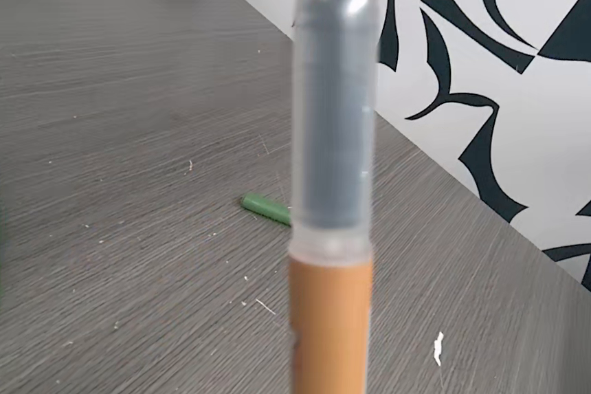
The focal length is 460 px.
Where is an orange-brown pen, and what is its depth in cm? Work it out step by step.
Location: (335, 357)
Endpoints: (290, 256), (371, 258)
Apparent size = √((371 - 290)² + (258 - 256)²) = 81 px
Physical size ≈ 1.1 cm
Distance from the camera = focal length · physical size / apparent size = 460 · 1.1 / 81 = 6.2 cm
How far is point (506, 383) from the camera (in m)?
0.393
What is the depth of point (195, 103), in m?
0.453
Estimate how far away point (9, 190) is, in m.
0.291
